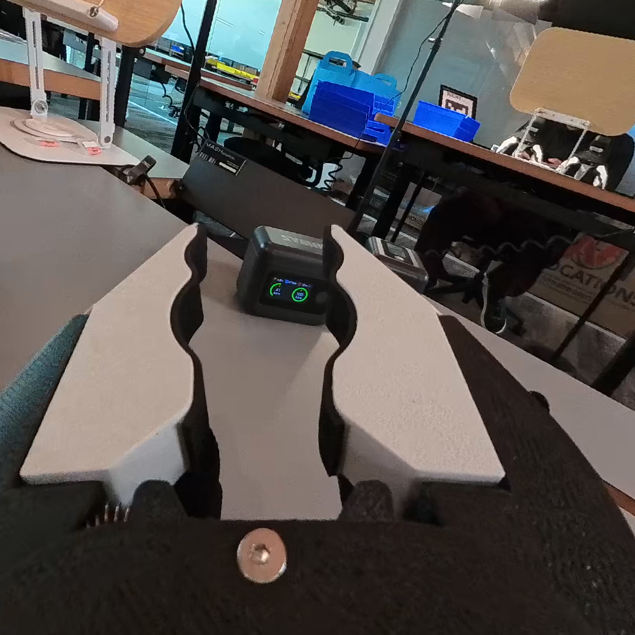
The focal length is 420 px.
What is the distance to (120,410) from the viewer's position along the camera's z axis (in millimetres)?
71

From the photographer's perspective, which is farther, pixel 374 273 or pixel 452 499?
pixel 374 273

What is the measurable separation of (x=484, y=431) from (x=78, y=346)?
0.253 feet

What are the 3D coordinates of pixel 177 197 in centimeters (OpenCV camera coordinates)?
(-20.3, -17.4, 56.3)

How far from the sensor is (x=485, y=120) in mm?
3366

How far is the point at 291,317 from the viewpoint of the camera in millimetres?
330

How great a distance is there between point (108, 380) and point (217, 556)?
0.128 ft

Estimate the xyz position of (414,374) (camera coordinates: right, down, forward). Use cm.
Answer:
(1.7, 1.0, 8.4)

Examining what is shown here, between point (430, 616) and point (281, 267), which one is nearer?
point (430, 616)

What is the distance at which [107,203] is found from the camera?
391 mm

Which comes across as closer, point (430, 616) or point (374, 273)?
point (430, 616)

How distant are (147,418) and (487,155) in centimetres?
152.3

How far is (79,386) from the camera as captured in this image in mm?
74

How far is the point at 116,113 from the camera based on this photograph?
2.308 ft

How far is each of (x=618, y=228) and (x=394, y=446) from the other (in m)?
1.55

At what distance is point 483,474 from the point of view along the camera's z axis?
0.229 feet

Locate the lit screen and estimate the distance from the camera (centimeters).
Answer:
[284,293], 31.4 centimeters

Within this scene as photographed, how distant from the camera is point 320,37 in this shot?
4301 mm
